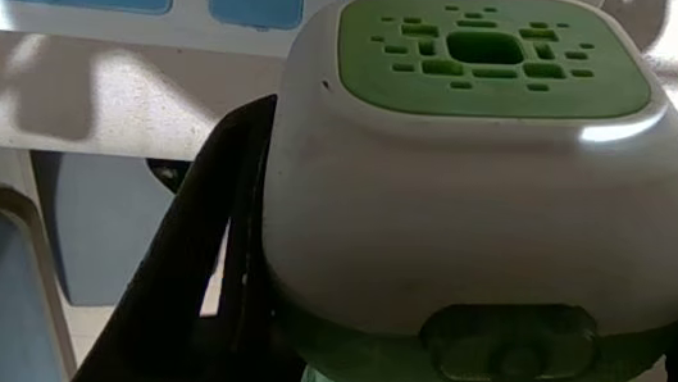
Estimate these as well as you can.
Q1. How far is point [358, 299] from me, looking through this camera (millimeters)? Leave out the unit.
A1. 84

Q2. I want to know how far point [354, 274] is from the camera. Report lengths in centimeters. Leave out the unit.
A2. 8.3

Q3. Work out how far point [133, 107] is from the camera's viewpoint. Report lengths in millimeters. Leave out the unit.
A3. 219

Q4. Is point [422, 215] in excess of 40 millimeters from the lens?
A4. yes

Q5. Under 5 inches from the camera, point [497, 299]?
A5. yes

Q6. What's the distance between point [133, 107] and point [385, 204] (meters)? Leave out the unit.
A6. 0.150

